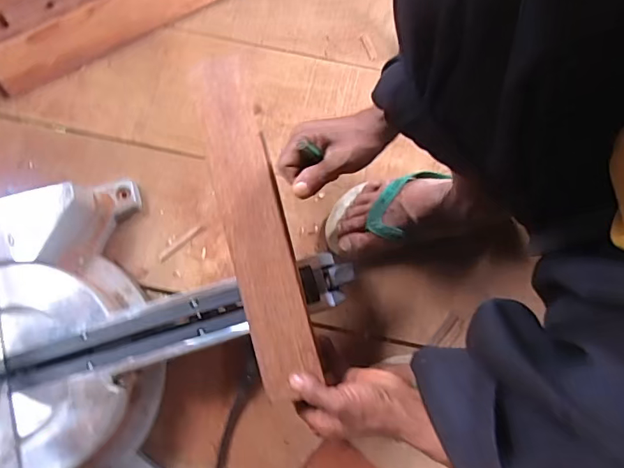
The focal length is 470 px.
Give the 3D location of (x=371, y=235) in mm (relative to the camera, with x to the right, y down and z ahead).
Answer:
(76, 2, 610)

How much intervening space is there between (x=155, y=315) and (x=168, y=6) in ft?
1.521

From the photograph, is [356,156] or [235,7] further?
[235,7]

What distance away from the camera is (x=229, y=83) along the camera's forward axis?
0.544 meters

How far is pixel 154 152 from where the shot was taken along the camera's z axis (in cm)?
68.4

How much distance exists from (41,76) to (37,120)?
70 mm

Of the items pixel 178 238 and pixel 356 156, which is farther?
pixel 178 238

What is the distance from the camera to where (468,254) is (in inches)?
25.14

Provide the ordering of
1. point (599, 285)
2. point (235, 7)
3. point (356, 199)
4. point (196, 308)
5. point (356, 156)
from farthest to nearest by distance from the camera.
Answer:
point (235, 7)
point (356, 199)
point (196, 308)
point (356, 156)
point (599, 285)

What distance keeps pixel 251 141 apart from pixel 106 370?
0.309m

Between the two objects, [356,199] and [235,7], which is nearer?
[356,199]

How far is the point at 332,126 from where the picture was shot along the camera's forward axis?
487 millimetres

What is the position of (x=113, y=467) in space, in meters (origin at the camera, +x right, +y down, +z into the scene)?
(-0.231, 0.271, 0.550)

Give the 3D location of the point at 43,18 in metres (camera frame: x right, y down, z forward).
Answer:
(-0.377, -0.303, 0.666)

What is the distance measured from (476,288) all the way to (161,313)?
1.328ft

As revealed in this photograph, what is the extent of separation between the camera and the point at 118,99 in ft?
2.275

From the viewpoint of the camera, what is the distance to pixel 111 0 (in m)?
0.670

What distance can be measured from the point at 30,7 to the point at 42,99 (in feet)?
0.419

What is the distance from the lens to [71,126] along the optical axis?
0.687 metres

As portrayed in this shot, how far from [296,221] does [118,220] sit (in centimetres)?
24.4

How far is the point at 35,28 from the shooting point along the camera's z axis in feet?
2.168

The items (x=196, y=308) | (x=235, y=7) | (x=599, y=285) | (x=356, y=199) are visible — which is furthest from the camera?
(x=235, y=7)

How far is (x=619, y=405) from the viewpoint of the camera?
0.201m
